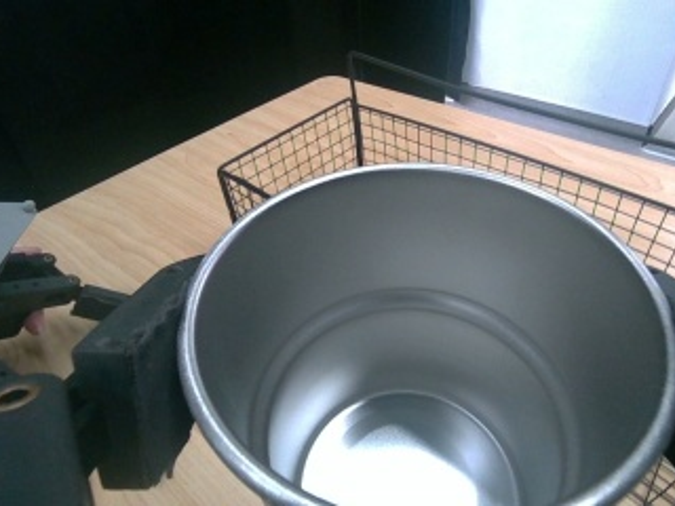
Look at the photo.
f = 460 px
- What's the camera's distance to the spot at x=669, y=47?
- Along the camera's viewing axis, the spot at x=669, y=47 is 143.6 cm out.
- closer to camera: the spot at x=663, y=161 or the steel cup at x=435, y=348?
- When the spot at x=663, y=161 and the steel cup at x=435, y=348 are compared by distance to the camera, the closer is the steel cup at x=435, y=348.
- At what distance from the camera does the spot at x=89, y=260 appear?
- The camera sees the spot at x=89, y=260 at a depth of 40.2 cm.
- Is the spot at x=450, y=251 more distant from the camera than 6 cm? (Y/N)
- Y
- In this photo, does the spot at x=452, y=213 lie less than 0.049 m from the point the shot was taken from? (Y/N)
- N
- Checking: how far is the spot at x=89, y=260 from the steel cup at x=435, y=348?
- Straight-line distance, the spot at x=89, y=260 to the steel cup at x=435, y=348: 36.9 cm.
